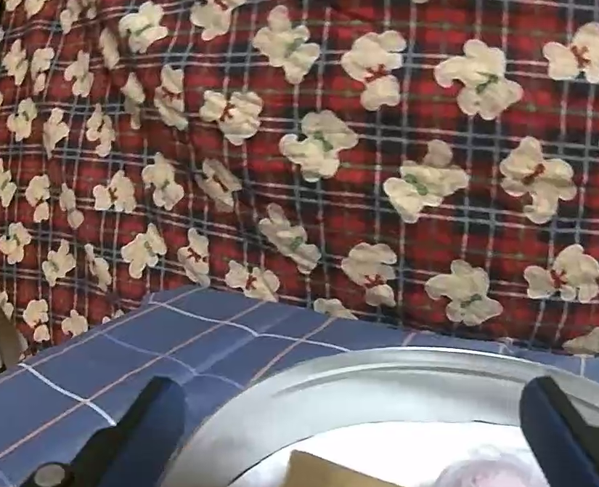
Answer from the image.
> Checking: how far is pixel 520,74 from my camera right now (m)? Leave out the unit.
0.331
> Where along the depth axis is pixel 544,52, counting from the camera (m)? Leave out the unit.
0.318
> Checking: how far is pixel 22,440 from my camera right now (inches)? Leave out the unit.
9.3
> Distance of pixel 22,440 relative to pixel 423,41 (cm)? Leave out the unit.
45.1
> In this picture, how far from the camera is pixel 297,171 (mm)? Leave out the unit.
442
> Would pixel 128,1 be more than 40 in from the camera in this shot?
No
